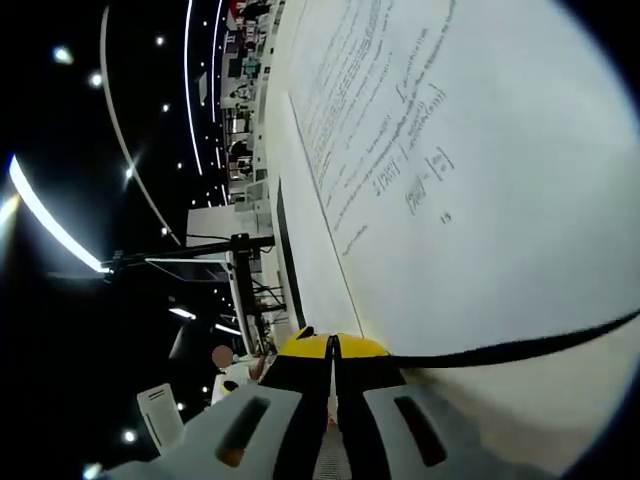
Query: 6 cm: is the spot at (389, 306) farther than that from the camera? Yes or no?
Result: Yes
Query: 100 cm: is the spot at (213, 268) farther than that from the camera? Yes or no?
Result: No
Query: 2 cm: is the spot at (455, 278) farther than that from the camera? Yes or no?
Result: Yes
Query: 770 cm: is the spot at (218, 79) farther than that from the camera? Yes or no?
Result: No
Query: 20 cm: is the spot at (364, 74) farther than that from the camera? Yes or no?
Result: No
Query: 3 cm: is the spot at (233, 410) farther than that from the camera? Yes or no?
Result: Yes
